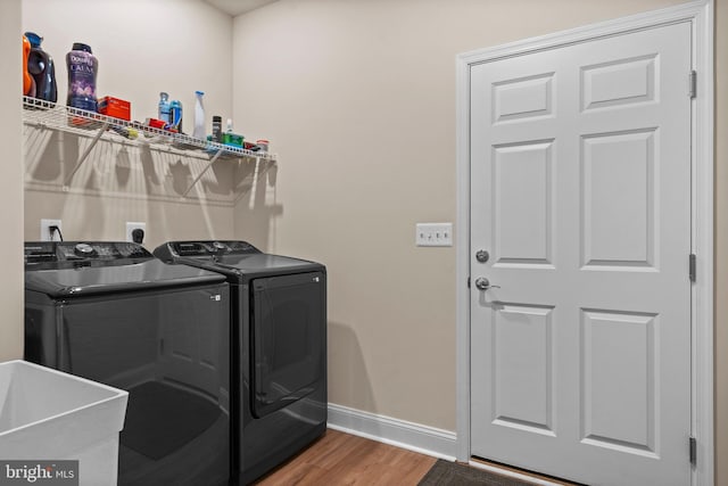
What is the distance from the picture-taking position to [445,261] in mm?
2234

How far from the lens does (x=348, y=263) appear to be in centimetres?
254

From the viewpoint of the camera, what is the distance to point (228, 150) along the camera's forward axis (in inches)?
101

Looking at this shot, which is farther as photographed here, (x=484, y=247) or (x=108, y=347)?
(x=484, y=247)

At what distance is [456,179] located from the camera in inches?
86.4

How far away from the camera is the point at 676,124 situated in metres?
1.75

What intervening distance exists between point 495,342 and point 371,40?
1.71 meters

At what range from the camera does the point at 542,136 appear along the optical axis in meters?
2.01

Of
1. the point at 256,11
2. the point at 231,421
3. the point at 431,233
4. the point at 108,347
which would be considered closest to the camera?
the point at 108,347

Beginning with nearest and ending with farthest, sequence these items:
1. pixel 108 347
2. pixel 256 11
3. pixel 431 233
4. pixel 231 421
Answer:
1. pixel 108 347
2. pixel 231 421
3. pixel 431 233
4. pixel 256 11

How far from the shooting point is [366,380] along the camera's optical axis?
2477 mm

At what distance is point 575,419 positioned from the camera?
1.94 metres

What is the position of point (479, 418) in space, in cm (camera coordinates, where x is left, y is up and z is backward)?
(-55, -84, -216)

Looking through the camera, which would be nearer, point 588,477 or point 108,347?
point 108,347

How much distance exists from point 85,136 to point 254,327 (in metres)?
1.25

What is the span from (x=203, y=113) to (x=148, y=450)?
1754 mm

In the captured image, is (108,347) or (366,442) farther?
(366,442)

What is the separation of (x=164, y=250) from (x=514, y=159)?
1.73m

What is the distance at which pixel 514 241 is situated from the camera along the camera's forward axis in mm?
2070

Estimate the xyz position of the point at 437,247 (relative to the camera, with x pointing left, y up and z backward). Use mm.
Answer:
(-367, -23, -2254)

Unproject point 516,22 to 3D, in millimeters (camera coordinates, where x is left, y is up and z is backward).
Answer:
(-698, 1006, -2057)

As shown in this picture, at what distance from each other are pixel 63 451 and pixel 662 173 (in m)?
2.09

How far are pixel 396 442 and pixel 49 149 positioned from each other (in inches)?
86.9
